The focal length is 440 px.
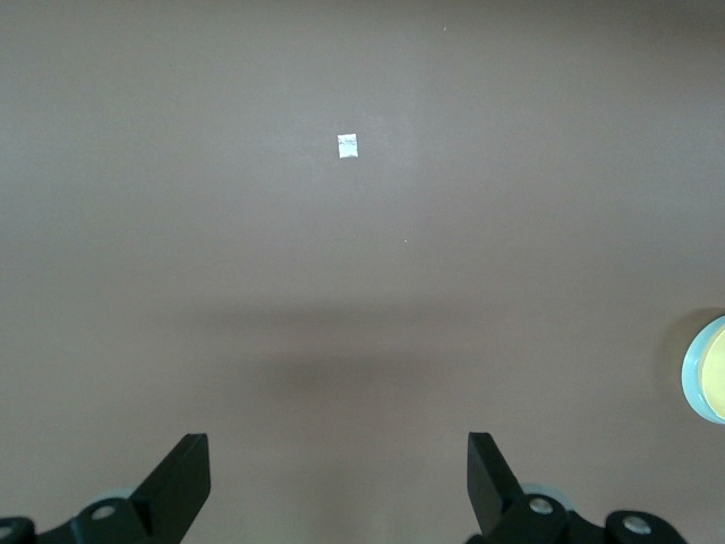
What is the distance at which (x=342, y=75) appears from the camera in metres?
0.569

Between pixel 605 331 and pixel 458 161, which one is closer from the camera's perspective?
pixel 458 161

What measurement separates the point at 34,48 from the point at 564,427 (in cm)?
88.5

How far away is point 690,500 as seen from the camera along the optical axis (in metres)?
0.687

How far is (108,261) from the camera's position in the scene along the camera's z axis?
1.927 ft

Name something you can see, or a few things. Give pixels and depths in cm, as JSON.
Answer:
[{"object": "small white scrap", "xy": [347, 145], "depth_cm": 58.2}]

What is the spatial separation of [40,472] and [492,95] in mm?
823

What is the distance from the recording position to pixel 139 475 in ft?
2.077

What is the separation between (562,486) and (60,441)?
745mm

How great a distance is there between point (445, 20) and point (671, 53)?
310 mm

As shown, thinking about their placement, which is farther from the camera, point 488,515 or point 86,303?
point 86,303

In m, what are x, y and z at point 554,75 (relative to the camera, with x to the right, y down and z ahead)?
(0.252, -0.270, 0.583)

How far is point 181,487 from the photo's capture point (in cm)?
12.8

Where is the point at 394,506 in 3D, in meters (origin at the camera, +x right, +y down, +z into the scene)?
(0.043, 0.347, 0.661)

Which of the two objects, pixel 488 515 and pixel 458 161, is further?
pixel 458 161

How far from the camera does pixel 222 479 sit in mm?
641

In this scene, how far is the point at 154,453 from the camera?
2.066 feet

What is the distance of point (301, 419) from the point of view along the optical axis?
634mm
